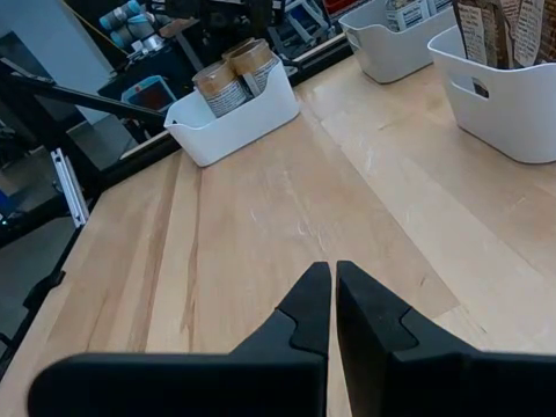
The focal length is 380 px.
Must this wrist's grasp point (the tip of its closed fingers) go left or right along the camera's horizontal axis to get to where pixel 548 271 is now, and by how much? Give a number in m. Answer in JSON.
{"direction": "right", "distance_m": 0.137}

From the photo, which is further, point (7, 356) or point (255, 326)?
point (7, 356)

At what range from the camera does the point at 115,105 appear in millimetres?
664

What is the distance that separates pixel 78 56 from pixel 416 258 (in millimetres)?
5893

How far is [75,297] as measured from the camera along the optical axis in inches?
17.82

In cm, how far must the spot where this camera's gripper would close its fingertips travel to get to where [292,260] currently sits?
21.1

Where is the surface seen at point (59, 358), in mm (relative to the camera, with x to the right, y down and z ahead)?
(-211, 145, 368)

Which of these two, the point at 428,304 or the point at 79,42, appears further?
the point at 79,42

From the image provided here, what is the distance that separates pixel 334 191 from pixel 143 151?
515 mm

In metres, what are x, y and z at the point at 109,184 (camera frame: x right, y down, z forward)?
(-0.326, -0.046, 0.740)

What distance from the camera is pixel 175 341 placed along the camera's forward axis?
0.31 metres

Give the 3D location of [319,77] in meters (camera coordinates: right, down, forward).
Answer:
(0.074, -0.236, 0.670)

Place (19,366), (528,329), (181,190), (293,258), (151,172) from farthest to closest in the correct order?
(151,172) > (181,190) > (19,366) > (293,258) > (528,329)

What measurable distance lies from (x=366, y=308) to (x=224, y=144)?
20.51 inches

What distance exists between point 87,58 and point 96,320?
18.563 ft

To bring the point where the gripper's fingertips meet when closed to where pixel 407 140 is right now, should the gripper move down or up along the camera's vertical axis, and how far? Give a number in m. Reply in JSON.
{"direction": "up", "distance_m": 0.088}

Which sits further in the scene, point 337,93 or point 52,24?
point 52,24

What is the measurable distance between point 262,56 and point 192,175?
20.4 cm

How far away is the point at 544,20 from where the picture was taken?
0.25 metres

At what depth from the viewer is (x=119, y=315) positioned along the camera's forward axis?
0.38m

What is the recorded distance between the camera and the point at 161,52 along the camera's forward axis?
2.58m

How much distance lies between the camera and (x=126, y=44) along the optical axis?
2649 millimetres

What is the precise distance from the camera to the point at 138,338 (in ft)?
1.10

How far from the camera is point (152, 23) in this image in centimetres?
261.9

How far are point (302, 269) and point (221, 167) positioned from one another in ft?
0.95

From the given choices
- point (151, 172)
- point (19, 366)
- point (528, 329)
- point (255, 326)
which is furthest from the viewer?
point (151, 172)

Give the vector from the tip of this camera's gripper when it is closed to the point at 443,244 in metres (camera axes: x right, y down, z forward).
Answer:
(0.099, 0.006, 0.145)
